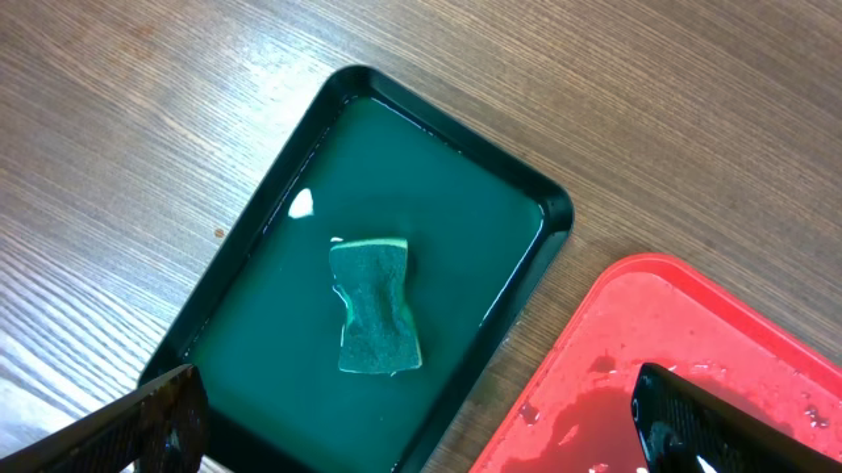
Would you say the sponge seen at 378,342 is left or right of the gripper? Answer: Left
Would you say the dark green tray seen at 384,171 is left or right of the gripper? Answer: Left
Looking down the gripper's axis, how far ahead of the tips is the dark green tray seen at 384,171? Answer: ~9.2 inches
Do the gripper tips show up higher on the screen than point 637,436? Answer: Yes
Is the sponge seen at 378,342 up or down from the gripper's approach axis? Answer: Down
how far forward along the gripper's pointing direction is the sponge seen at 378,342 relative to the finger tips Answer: ~6.3 inches
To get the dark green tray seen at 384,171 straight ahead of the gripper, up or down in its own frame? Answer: Down
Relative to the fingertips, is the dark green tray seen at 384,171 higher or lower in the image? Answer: Higher
